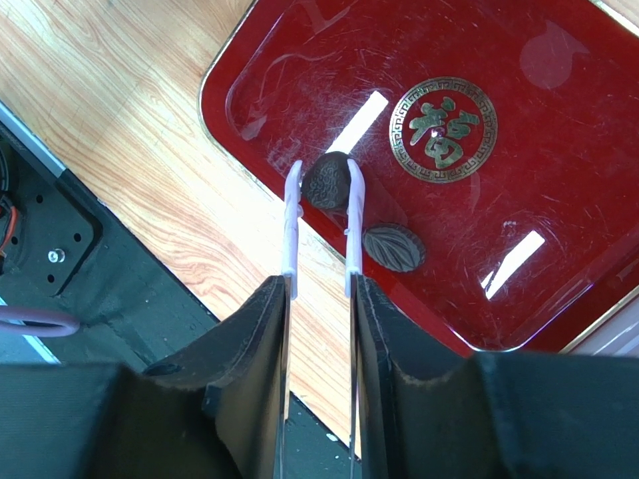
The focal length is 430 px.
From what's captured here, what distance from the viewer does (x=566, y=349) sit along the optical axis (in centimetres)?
21.3

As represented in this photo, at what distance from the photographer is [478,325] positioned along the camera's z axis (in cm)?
23.6

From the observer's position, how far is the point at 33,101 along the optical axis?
299 mm

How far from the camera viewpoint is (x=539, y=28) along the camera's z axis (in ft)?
0.688

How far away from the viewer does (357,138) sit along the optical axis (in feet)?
0.788

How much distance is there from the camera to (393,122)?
23.4 cm

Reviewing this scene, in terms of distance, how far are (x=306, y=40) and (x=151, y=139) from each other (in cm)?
11.9

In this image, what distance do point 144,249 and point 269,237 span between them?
3.64 inches

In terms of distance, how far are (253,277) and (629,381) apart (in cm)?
24.8

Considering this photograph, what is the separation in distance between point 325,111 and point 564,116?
12.3cm

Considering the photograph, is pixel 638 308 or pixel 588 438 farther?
pixel 638 308

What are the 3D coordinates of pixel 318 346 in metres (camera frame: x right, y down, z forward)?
(-0.001, 0.066, 0.266)

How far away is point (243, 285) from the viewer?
0.901ft

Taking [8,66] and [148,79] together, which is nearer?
[148,79]

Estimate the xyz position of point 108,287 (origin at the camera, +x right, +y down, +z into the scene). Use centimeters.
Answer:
(-14.8, 3.4, 29.9)

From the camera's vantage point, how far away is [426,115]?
0.751 feet

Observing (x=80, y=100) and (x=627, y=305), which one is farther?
(x=80, y=100)
